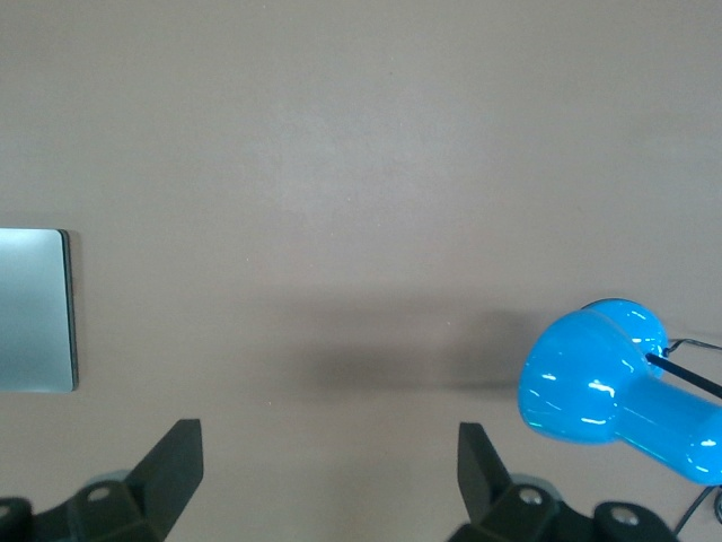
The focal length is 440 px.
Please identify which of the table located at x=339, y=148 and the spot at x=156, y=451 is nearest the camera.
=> the spot at x=156, y=451
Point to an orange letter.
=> no orange letter visible
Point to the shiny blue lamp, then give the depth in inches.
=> x=604, y=385, 12.9 inches
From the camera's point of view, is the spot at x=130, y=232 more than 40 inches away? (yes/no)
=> no
